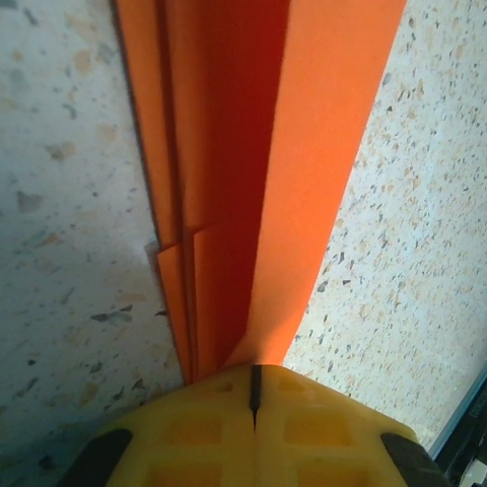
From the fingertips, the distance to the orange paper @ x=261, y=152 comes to 58 mm.
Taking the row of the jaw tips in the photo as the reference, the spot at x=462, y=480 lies below it.
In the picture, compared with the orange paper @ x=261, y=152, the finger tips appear lower.
